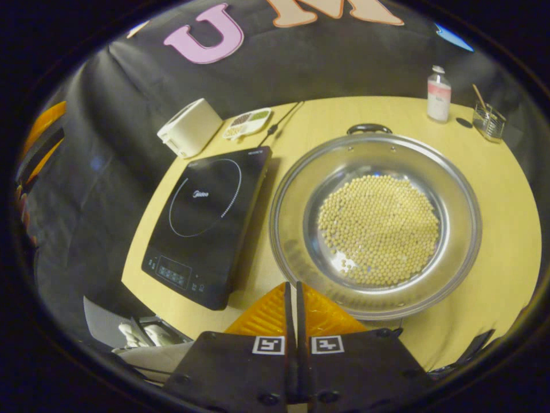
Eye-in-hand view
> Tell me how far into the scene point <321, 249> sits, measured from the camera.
Approximately 10.3 in.
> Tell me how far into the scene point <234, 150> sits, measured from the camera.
Approximately 19.7 in.
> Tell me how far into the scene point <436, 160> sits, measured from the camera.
Approximately 7.6 in.
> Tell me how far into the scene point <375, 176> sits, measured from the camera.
Approximately 11.2 in.
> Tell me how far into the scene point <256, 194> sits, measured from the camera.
Approximately 12.6 in.
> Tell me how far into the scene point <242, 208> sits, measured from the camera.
Approximately 11.8 in.
